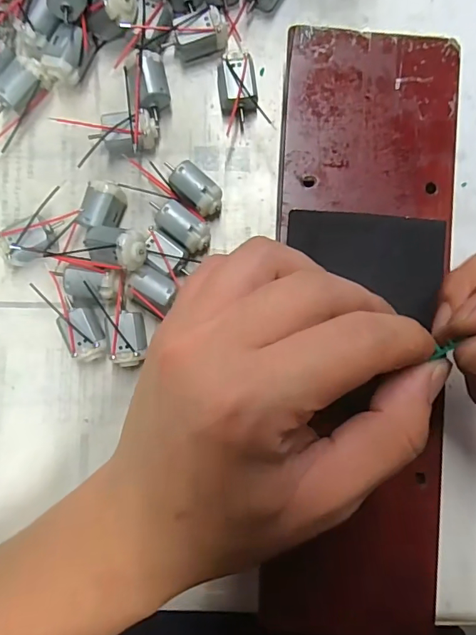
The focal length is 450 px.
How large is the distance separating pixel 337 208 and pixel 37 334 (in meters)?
0.171

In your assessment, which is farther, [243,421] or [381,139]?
[381,139]

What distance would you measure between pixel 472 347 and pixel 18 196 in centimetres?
23.2

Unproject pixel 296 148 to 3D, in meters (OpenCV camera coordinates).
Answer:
(0.029, -0.083, 0.221)

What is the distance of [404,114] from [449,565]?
0.773 feet

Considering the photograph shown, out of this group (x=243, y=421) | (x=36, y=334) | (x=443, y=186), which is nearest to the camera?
(x=243, y=421)

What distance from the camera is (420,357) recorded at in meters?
0.144

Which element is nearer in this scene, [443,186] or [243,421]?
[243,421]

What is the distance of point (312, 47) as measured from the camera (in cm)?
22.2

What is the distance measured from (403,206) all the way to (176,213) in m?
0.113

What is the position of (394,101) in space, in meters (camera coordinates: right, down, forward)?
(0.077, -0.107, 0.222)

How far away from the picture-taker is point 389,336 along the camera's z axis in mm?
134

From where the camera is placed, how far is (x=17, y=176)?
0.808 feet

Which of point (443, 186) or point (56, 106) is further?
point (56, 106)

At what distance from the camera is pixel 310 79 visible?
0.728 feet

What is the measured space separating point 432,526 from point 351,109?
20.6 cm

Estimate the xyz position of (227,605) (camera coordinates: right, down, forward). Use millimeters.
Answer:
(-5, 149, 233)

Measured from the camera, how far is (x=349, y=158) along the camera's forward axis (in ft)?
0.729

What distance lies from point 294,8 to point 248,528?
0.865ft

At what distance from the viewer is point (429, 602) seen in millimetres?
214

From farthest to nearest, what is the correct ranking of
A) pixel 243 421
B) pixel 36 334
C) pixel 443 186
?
pixel 36 334
pixel 443 186
pixel 243 421

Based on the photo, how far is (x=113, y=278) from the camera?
22.8cm

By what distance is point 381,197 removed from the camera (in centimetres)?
22.1
